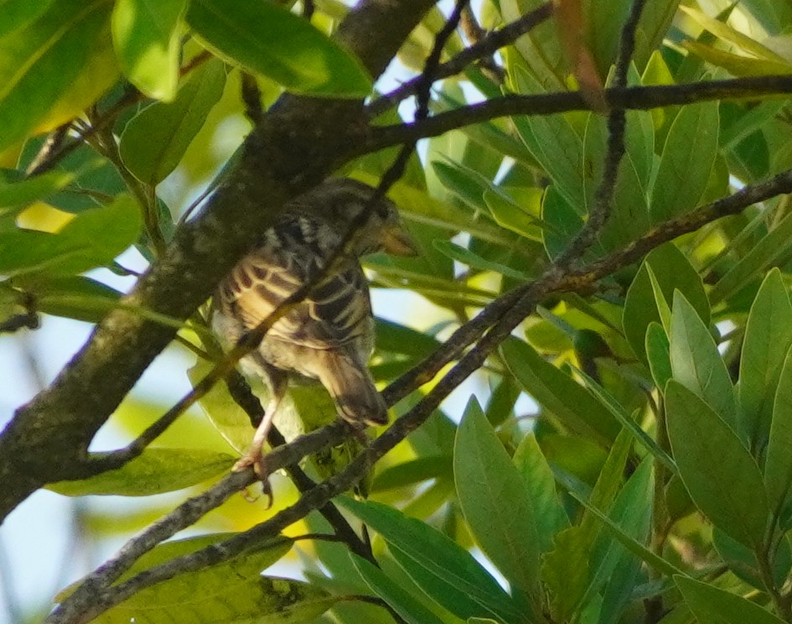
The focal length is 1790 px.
> From the camera, how far is the bird? Roughly is fine.
Estimated at 831 millimetres.
> Where along the depth axis is the thin twig @ (294, 468), counting from the camera? Roughly is fine.
Somewhere near 641 millimetres.
> Say which is more distant from the camera: the point at (102, 404) or the point at (771, 261).
Looks like the point at (771, 261).
